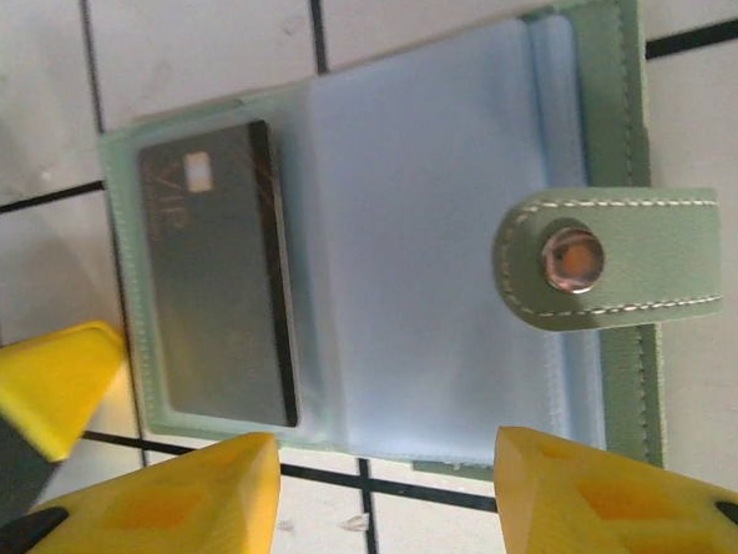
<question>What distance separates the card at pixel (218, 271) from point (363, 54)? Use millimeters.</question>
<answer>72 mm</answer>
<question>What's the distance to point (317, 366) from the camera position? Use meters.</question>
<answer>0.13 m</answer>
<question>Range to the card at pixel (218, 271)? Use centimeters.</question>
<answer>14 cm</answer>
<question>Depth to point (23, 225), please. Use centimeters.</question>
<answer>21 cm</answer>
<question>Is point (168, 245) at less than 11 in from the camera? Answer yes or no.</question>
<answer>yes</answer>
